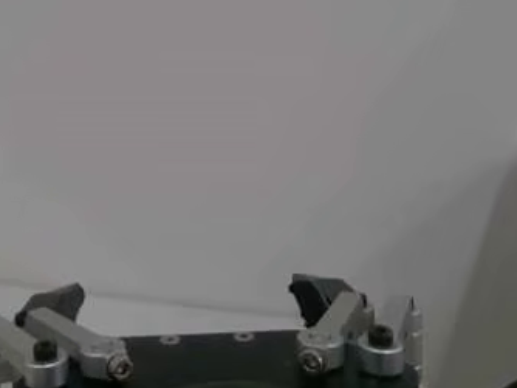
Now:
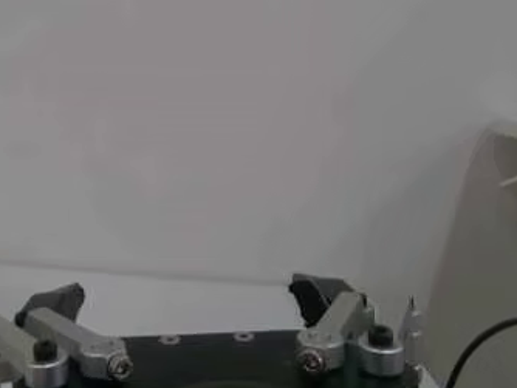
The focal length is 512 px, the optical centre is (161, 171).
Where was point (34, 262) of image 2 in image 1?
[40, 283]
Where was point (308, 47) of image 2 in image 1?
[329, 71]
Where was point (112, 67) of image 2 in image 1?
[125, 87]
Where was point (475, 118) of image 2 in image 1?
[505, 150]
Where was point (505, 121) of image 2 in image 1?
out of view
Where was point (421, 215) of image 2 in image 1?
[444, 250]
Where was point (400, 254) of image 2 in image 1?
[420, 289]
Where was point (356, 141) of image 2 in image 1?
[377, 170]
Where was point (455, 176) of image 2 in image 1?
[482, 210]
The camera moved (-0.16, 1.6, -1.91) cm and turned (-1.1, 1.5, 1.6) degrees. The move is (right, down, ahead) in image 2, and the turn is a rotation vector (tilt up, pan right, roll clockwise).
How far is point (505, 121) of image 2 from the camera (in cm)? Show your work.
In image 1: out of view, so can't triangulate
Depth ≈ 53.4 cm
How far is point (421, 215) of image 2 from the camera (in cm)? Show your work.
In image 1: (444, 250)
Lens distortion: small
Corrected for the turn = (444, 250) rotated by (1.1, -1.5, -1.6) degrees = (428, 231)
Disparity in y = 231 - 215 = 16 px
Pixels from centre = 231 - 171 = 60 px
Depth = (focal length × move down - pixels from centre × move ahead) / disparity = (512 × 1.6 - 60 × (-1.91)) / 16 = (819.2 - (-114.6)) / 16 = 933.8 / 16 = 58.4 cm
